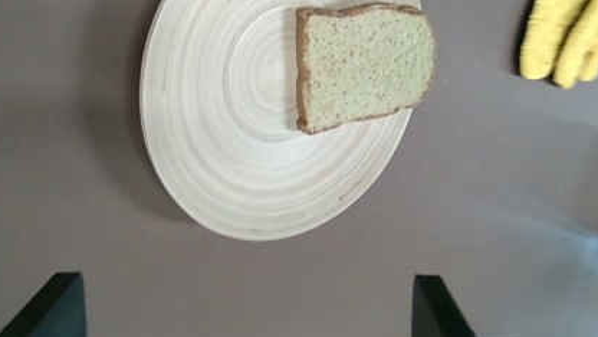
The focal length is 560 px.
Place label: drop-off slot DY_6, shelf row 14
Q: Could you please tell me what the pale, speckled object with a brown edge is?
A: A slice of bread
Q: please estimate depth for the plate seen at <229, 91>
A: 0.479 meters.
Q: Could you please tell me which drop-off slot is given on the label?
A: DY_6
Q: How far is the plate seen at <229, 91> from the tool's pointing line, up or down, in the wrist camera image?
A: Up by 0.039 meters.
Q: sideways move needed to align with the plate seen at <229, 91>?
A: Left by 0.037 meters.
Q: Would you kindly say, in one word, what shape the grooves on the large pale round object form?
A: Rings
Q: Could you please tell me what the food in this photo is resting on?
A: A round, pale plate
